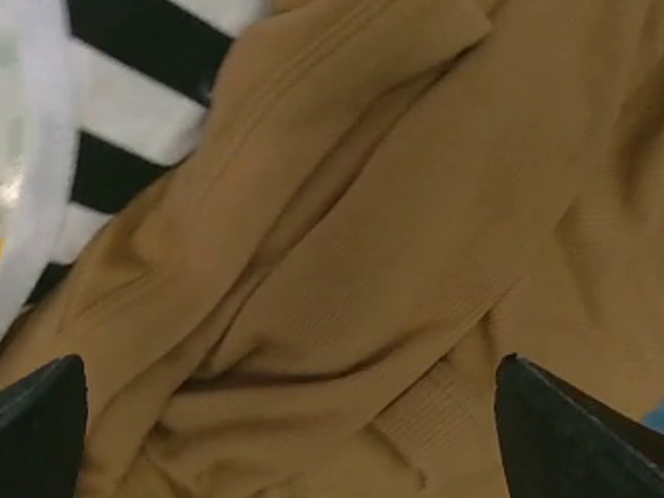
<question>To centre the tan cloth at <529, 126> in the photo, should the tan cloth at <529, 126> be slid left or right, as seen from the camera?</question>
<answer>left</answer>
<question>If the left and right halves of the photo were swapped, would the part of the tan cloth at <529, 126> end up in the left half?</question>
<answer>yes</answer>
